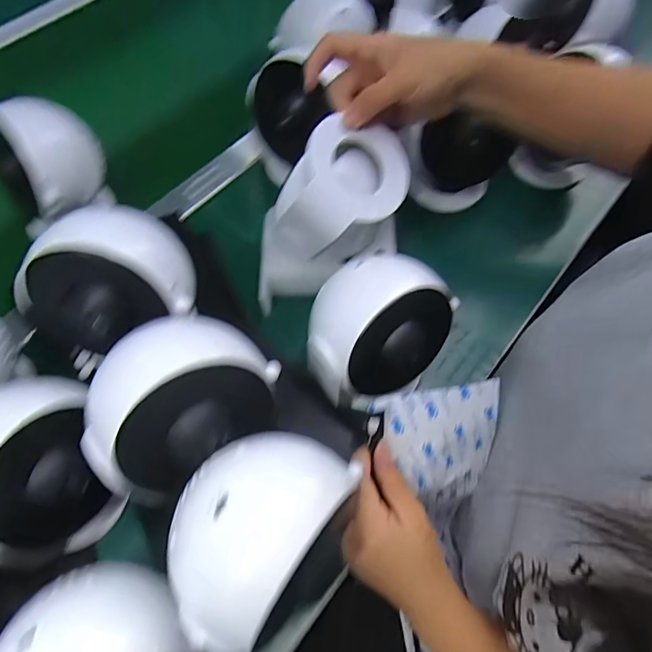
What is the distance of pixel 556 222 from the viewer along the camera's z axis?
533mm

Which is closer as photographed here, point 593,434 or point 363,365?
point 593,434

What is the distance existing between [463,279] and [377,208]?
251 mm

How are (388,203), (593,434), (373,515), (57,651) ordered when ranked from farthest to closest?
(388,203) → (373,515) → (593,434) → (57,651)

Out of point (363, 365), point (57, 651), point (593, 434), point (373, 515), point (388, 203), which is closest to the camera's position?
point (57, 651)

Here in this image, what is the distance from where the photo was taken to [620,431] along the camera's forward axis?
0.246 meters

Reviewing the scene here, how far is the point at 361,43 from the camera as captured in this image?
0.349 metres

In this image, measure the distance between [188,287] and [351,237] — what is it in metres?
0.156

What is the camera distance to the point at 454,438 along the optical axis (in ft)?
1.139

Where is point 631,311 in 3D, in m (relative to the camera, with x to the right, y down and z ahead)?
(0.171, -0.008, 0.261)

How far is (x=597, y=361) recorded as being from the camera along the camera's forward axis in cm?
26.6

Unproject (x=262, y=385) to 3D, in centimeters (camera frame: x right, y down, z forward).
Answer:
(-3.9, 3.7, 28.3)

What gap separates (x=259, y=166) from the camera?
537 millimetres

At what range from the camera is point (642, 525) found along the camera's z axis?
217mm

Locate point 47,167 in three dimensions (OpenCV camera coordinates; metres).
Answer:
(-0.247, -0.140, 0.411)

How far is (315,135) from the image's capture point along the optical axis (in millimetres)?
358

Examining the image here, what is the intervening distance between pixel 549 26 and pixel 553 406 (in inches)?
19.21

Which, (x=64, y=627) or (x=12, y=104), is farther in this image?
(x=12, y=104)

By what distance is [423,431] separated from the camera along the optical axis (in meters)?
0.339

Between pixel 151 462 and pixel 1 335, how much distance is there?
7.41 inches

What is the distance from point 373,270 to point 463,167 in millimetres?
230

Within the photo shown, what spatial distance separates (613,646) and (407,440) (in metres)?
0.160

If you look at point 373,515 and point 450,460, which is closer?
point 373,515
